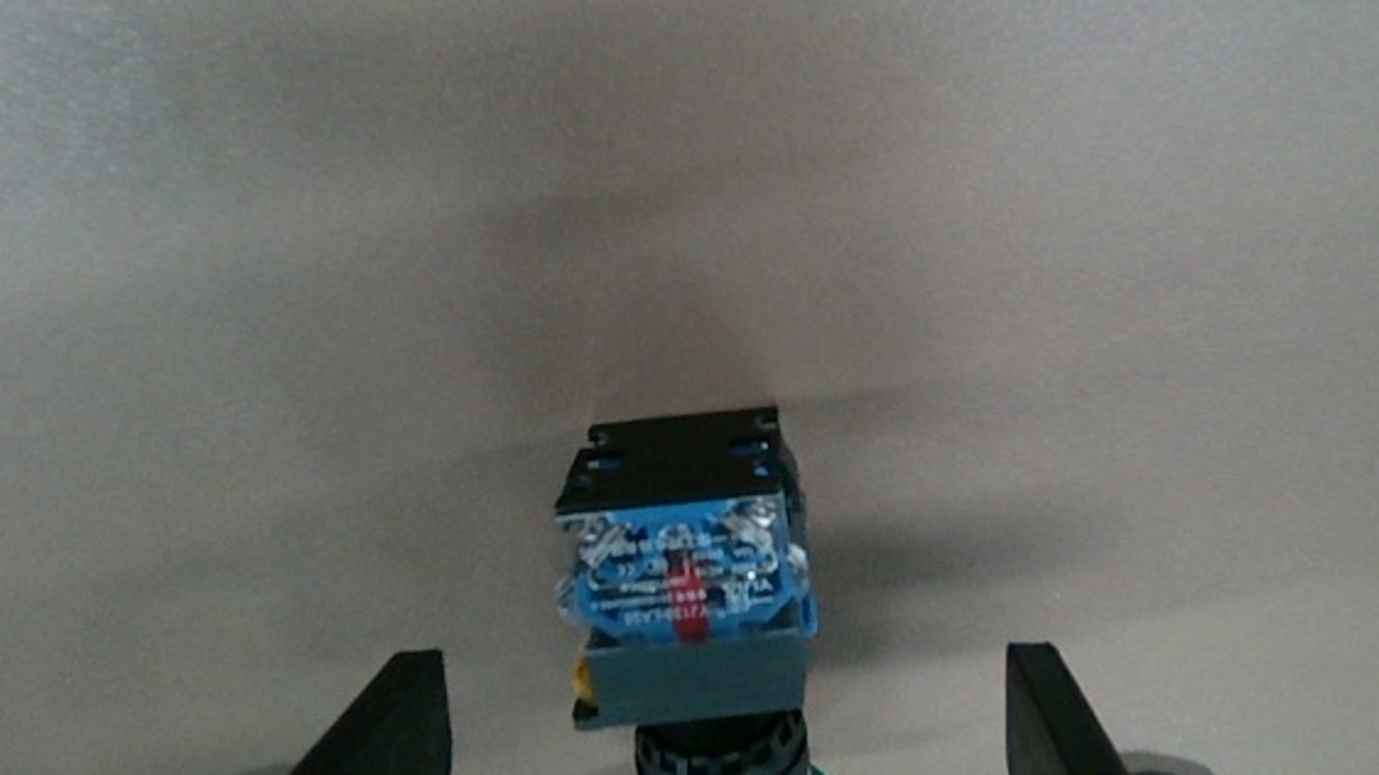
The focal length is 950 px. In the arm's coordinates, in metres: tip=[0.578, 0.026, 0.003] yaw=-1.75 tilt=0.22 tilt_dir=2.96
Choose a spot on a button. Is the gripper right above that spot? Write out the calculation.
Button: at (698, 670)
Spot straight below the gripper: (728, 663)
Error right in the image ≈ -0.003 m
Error up in the image ≈ 0.018 m
Image right, in the arm's axes = (cos(yaw), sin(yaw)) = (cos(-1.75), sin(-1.75)) = (-0.178, -0.984)
Image up, in the arm's axes = (-sin(yaw), cos(yaw)) = (0.984, -0.178)
Move = error right * image right + error up * image up = -0.003 * (-0.178, -0.984) + 0.018 * (0.984, -0.178) = (0.018, 0.000) m
New position = tip + move = (0.578, 0.026) + (0.018, 0.000) = (0.596, 0.026) m
Distance to move = sqrt(0.018^2 + 0.000^2) = 0.018 m
Lined up (within 0.02 m)? 0.018 < 0.02, so yes
